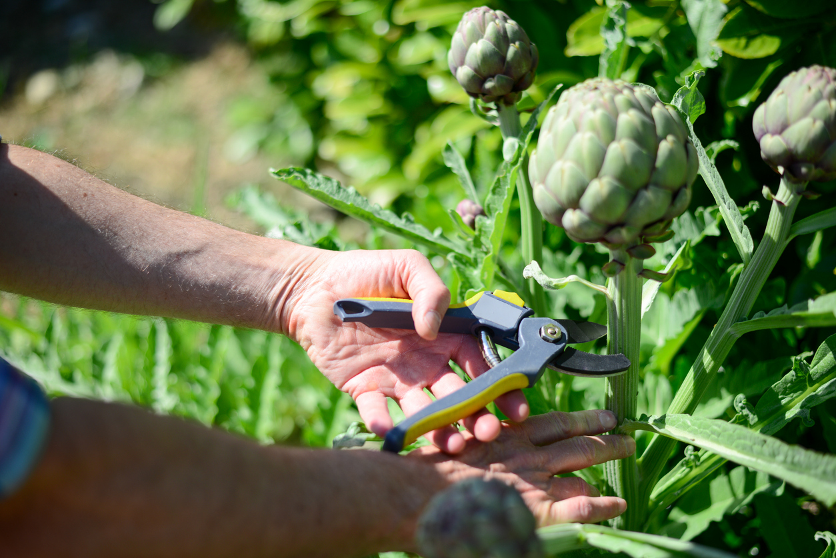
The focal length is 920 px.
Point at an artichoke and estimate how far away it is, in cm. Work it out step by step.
Position in the image: (612, 165)
Endpoints: (582, 83), (642, 242)
Size in pixels = √((642 − 582)² + (242 − 83)²) = 170 px
Actual size ≈ 10.1 cm
Distance = focal length × actual size ÷ size in pixels = 920 × 10.1 ÷ 170 = 54.7 cm
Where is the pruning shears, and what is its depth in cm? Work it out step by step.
Position in the image: (489, 333)
Endpoints: (344, 321), (627, 358)
Size in pixels = √((627 − 344)² + (358 − 321)²) = 285 px
Actual size ≈ 20.4 cm
Distance = focal length × actual size ÷ size in pixels = 920 × 20.4 ÷ 285 = 65.9 cm
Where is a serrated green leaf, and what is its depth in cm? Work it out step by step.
Position in the image: (365, 209)
Endpoints: (270, 169), (469, 258)
Size in pixels = √((469 − 270)² + (258 − 169)²) = 218 px
Actual size ≈ 18.1 cm
Distance = focal length × actual size ÷ size in pixels = 920 × 18.1 ÷ 218 = 76.4 cm
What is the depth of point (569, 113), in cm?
54.8
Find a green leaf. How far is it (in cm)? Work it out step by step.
Position in the image: (503, 197)
Endpoints: (483, 285), (559, 84)
Size in pixels = √((559 − 483)² + (285 − 84)²) = 215 px
Actual size ≈ 16.8 cm
Distance = focal length × actual size ÷ size in pixels = 920 × 16.8 ÷ 215 = 71.9 cm
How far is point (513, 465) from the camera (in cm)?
64.0
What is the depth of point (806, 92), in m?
0.559
